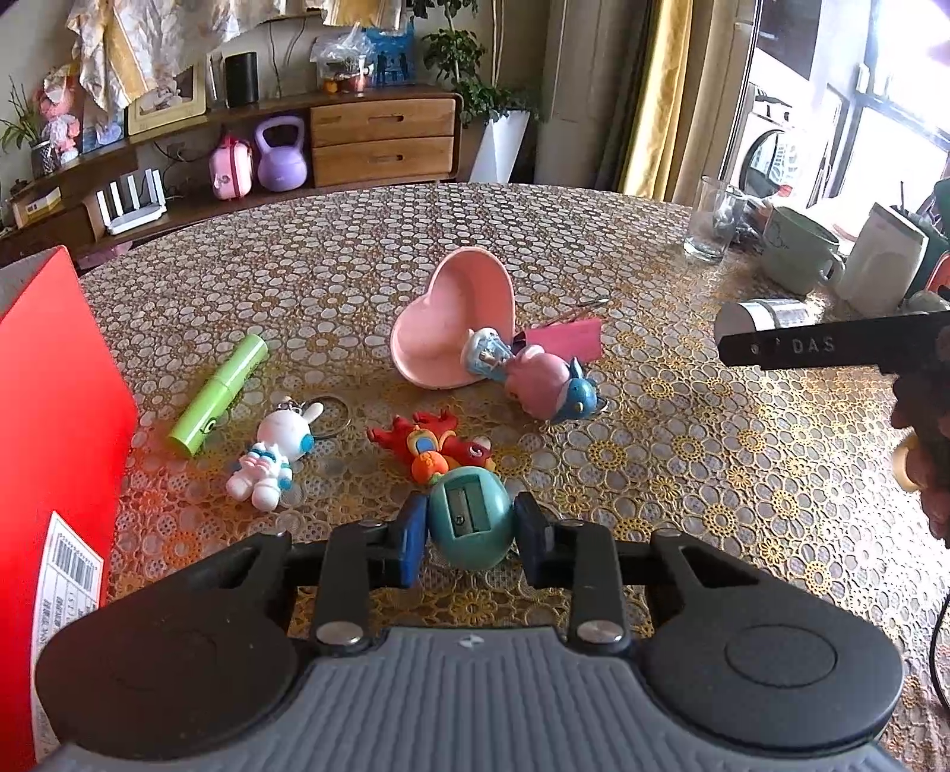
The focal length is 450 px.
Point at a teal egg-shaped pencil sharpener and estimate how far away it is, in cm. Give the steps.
Location: (469, 517)
Endpoints: (468, 467), (471, 571)
Size in pixels = √((471 - 468)² + (571 - 467)²) = 104 px
True size ≈ 3.3 cm
Depth = focal length × true size / size in pixels = 450 × 3.3 / 104 = 14.3 cm
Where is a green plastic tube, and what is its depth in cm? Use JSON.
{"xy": [220, 395], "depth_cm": 20.1}
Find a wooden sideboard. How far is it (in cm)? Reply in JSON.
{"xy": [380, 140], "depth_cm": 131.6}
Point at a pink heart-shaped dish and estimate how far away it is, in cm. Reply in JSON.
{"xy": [458, 321], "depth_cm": 22.8}
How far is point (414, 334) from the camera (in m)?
0.217
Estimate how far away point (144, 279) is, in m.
0.306
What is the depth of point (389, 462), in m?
0.197
